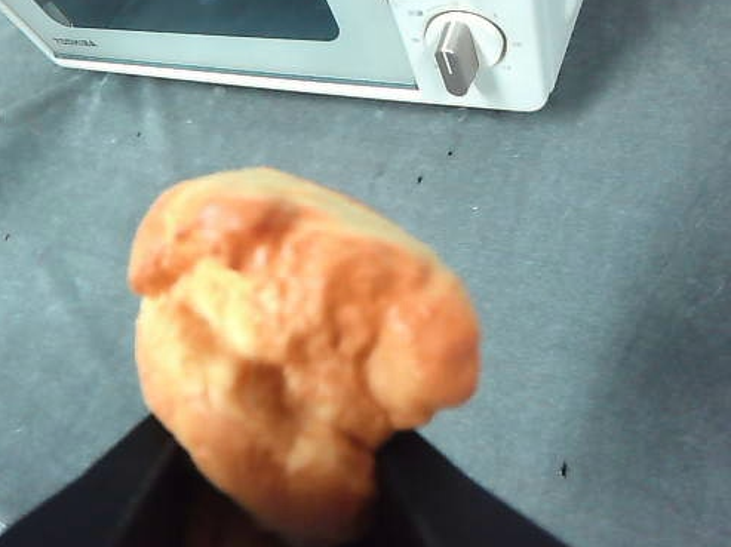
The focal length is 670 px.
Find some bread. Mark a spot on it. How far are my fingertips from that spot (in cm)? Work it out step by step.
Where the fingertips would meet: at (273, 399), depth ≈ 12.3 cm
Bread: at (301, 347), depth ≈ 8.6 cm
Ahead = object depth - fingertip depth = 8.6 - 12.3 = -3.7 cm
Right of the fingertips ≈ 0.3 cm
Down from the fingertips ≈ -1.6 cm
Total distance = sqrt(ahead^2 + right^2 + down^2) = sqrt((-3.7)^2 + 0.3^2 + (-1.6)^2) = 4.0 cm
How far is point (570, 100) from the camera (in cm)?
36.2
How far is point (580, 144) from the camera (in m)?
0.348
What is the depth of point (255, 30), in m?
0.388
